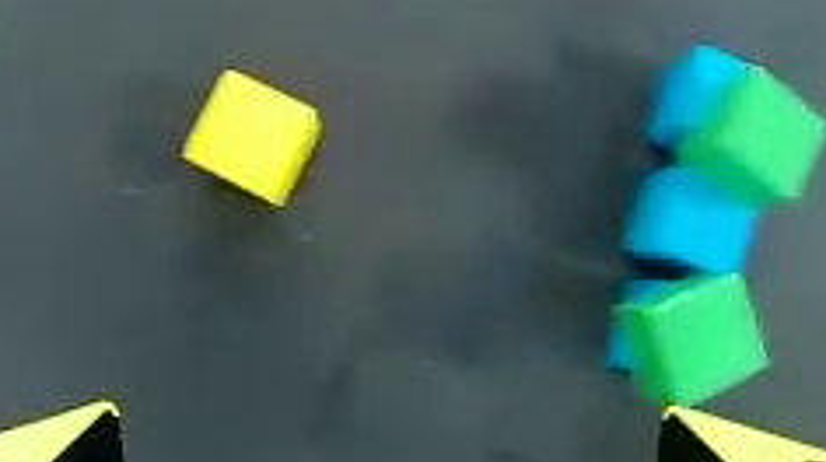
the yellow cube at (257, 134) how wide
~3.6 cm.
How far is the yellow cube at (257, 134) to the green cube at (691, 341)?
~13.8 cm.
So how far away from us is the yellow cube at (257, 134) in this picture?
~21.8 cm.
